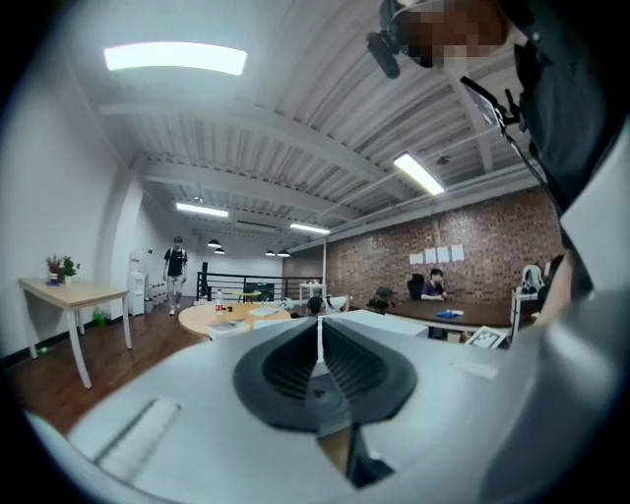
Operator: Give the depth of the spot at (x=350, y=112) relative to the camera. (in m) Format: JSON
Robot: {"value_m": 1.38}
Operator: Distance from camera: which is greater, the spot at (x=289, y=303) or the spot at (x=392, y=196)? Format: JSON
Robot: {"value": "spot at (x=289, y=303)"}
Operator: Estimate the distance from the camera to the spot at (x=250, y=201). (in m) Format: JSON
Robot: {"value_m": 3.69}
